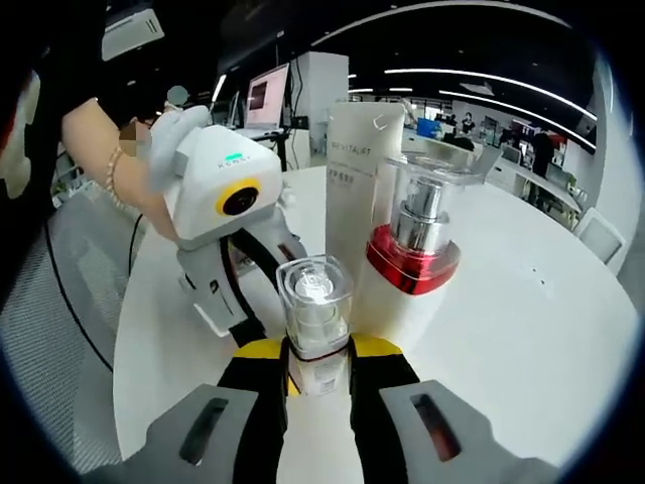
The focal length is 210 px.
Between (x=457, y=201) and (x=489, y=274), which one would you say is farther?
(x=457, y=201)

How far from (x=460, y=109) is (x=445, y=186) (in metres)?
5.930

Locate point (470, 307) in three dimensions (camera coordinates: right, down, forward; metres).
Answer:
(0.184, 0.078, 0.202)

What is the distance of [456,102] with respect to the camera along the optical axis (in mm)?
3590

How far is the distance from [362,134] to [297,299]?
0.285 feet

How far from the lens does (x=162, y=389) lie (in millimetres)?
123

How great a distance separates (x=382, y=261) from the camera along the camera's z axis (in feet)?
0.287

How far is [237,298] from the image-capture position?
139 millimetres

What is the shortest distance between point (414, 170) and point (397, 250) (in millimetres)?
33

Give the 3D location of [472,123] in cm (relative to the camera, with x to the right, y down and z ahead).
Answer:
(372.9, -288.7, 354.5)

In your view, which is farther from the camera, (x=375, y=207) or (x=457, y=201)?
(x=457, y=201)

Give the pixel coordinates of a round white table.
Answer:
[524, 303]

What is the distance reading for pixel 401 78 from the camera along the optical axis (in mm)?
3871

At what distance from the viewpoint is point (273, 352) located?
0.297 ft

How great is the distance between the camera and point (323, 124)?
12.898 ft

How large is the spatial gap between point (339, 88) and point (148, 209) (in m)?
4.883

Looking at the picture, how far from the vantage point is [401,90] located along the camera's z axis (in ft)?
13.329

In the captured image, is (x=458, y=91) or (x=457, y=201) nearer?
(x=457, y=201)
